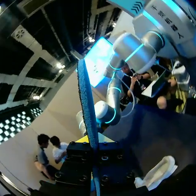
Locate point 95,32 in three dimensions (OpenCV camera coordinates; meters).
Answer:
(-0.174, -5.151, 5.356)

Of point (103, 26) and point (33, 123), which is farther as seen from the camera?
point (103, 26)

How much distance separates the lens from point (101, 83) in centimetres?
217.1

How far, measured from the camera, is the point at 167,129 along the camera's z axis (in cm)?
37.1

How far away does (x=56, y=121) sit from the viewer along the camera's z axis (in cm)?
241.1

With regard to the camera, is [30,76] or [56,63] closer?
[30,76]

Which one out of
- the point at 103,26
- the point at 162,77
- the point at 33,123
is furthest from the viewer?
the point at 103,26

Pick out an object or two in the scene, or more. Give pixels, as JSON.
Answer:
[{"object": "shoe", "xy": [158, 173]}]

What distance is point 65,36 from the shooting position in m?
4.111

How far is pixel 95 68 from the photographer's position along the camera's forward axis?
5.922 ft

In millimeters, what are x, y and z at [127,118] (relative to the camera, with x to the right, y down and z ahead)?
(304, 217, 844)

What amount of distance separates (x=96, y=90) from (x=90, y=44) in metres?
5.684

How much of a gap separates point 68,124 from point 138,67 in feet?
8.591

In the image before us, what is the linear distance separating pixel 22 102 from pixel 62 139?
5.563 m

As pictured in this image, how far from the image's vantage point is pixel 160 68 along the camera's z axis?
5.552ft

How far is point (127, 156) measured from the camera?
1.526ft

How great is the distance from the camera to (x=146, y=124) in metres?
0.570

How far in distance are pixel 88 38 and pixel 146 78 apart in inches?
245.23
